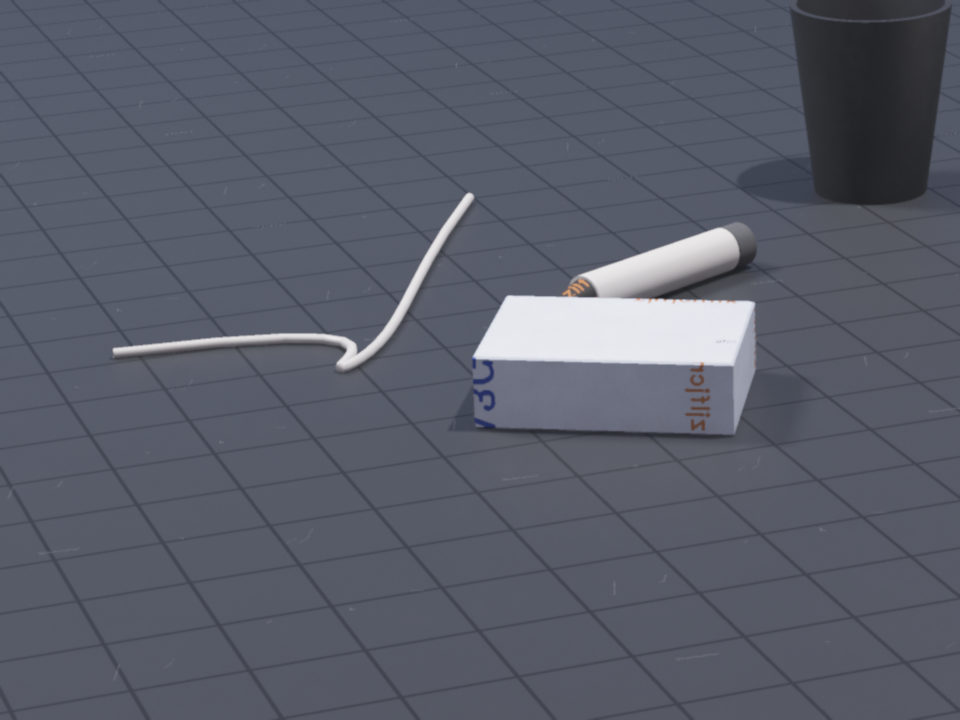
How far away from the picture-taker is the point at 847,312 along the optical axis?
1.376 m

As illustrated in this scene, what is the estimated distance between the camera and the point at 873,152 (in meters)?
1.500

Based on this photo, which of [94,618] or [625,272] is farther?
[625,272]

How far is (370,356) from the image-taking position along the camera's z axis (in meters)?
1.344

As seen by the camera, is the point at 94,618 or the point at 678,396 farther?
the point at 678,396

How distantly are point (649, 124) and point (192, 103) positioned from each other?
0.770 ft

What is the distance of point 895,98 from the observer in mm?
1490

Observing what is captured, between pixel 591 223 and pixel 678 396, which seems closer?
pixel 678 396

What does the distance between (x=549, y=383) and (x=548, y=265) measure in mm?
198

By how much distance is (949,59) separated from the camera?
1.742 meters

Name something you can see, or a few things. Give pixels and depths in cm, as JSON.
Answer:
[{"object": "marker", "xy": [669, 266], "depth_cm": 139.7}, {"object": "cup", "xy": [870, 94], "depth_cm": 148.8}]

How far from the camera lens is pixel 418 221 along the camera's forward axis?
4.968ft

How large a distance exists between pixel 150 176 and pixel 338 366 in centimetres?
29.7

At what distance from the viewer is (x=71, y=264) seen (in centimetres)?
147.4

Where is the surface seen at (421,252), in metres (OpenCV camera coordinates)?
(-0.025, -0.046, 1.472)

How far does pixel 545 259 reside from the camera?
4.777 ft

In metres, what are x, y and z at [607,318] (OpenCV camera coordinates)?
(0.048, -0.016, 1.293)

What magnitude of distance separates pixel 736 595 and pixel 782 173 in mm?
480
